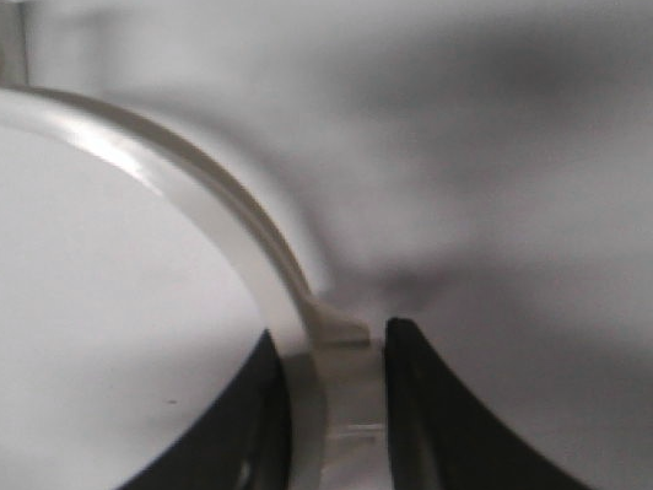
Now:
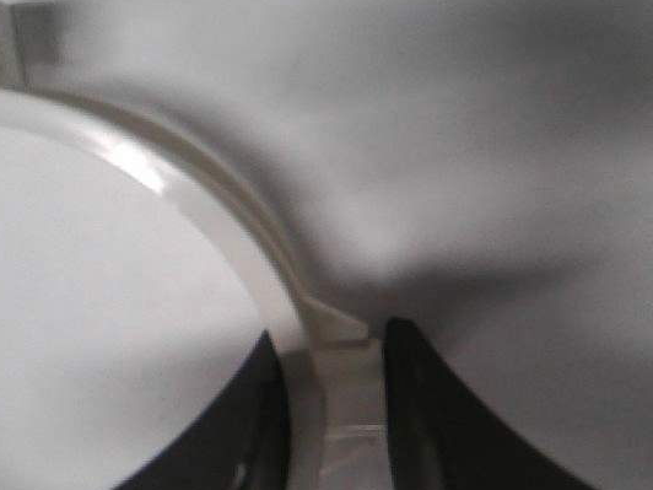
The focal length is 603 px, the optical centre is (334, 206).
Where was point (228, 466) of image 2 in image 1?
on the gripper
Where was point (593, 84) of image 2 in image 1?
[499, 117]
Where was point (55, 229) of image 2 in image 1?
[32, 212]
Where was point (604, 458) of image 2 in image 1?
hidden
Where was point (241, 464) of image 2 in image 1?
on the gripper
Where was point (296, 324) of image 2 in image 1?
moved
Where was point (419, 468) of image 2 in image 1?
on the gripper
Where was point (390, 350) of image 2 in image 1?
on the gripper
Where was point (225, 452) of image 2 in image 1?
on the gripper
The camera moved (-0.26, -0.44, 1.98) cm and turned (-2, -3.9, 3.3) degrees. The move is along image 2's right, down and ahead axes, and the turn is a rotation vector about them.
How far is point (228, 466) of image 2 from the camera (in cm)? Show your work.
Same point in image 1: it moves with the camera, so can't triangulate
Depth by eye ≈ 7.0 cm
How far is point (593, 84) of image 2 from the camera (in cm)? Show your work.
Same point in image 1: (499, 117)
Lens distortion: small
With the camera's turn undone = (499, 117) rotated by (2, 3.9, -3.3) degrees = (539, 82)
Parallax in x = 539 - 593 = -54 px
Pixels from centre = 539 - 334 = 205 px
Depth = (focal length · move right - pixels from centre · move ahead) / parallax = (603 · (-0.26) - 205 · 1.98) / (-54) = (-156.78 - 405.9) / (-54) = -562.68 / (-54) = 10.4 cm
